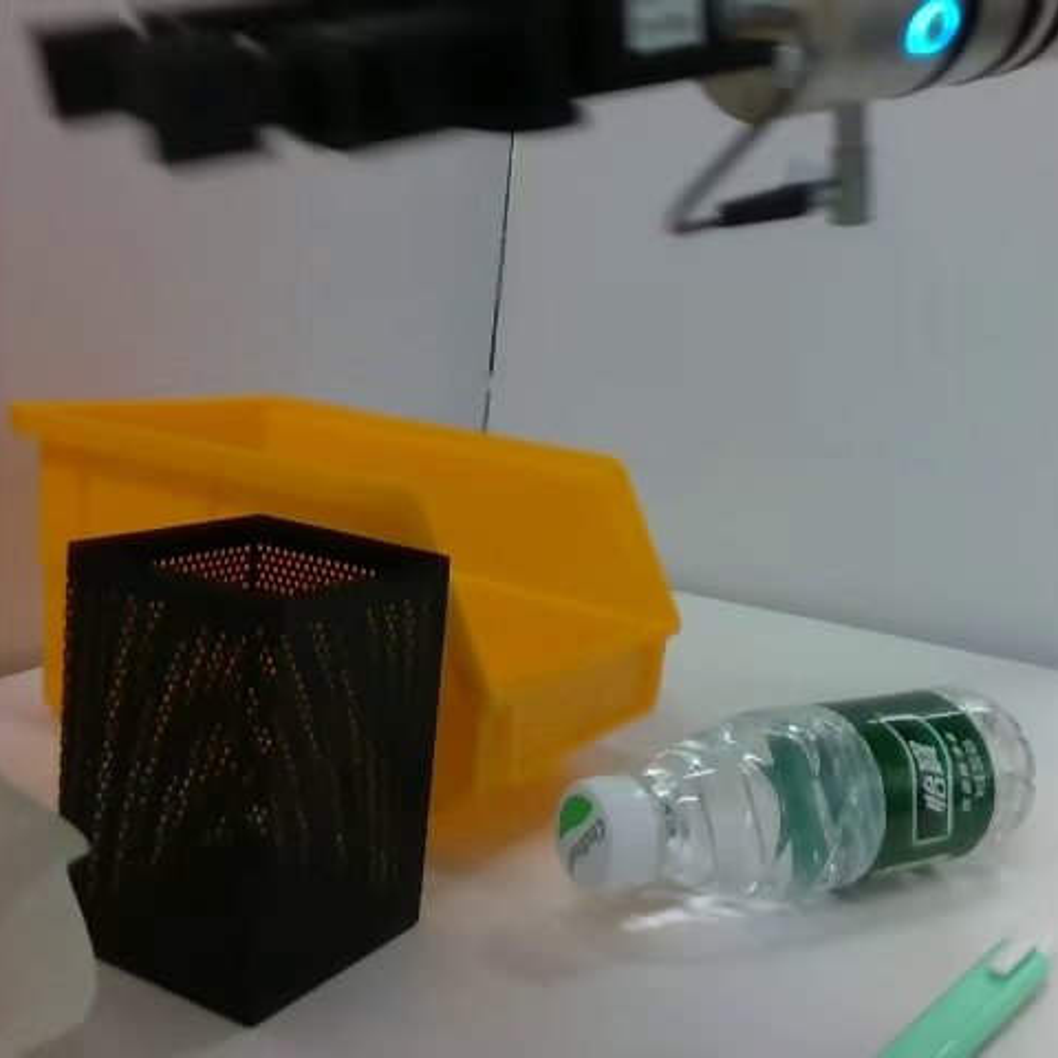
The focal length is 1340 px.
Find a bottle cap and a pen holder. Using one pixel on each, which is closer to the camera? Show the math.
Bottle cap: pixel (609, 816), depth ~ 38.8 cm
Pen holder: pixel (252, 660), depth ~ 32.2 cm
Comparison: 32.2 < 38.8
Closer to the camera: pen holder
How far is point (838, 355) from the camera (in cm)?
81.9
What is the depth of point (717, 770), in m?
0.415
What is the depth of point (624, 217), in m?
0.857
